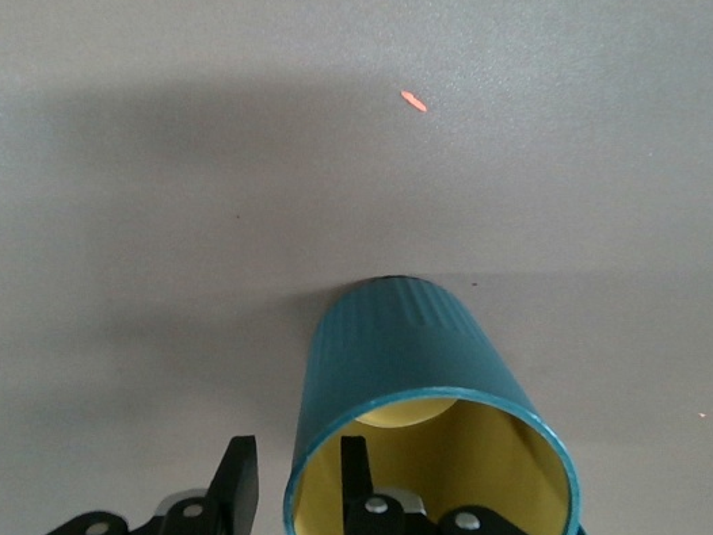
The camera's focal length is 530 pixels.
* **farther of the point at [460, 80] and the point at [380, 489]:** The point at [460, 80]
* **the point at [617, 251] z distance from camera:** 0.22 m
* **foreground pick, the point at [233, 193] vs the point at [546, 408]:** The point at [233, 193]
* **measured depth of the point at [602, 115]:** 0.21 m
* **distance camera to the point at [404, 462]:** 0.23 m
